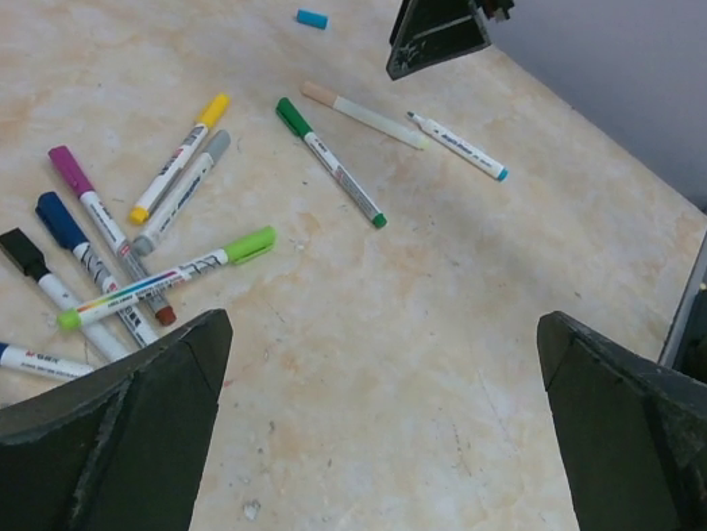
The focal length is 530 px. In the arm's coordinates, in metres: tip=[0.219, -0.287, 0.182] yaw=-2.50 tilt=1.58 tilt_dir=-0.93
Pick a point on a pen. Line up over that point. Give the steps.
Pen: pixel (286, 111)
Spot straight below the gripper: (275, 494)
Offset right in the picture ~ -0.036 m (measured parallel to the ground, though from here the point appears right of the landing spot)
Offset up in the picture ~ 0.291 m
Picture right, in the arm's axes = (cos(yaw), sin(yaw)) = (cos(-2.50), sin(-2.50)) = (-0.801, -0.598)
Picture up, in the arm's axes = (-sin(yaw), cos(yaw)) = (0.598, -0.801)
Move = offset right * picture right + offset up * picture up = -0.036 * (-0.801, -0.598) + 0.291 * (0.598, -0.801) = (0.203, -0.212) m
Goal = tip + move = (0.219, -0.287) + (0.203, -0.212) = (0.422, -0.499) m
Length of the move = sqrt(0.203**2 + (-0.212)**2) = 0.294 m
Lined up to begin with (within 0.02 m)? 0.294 >= 0.02, so no
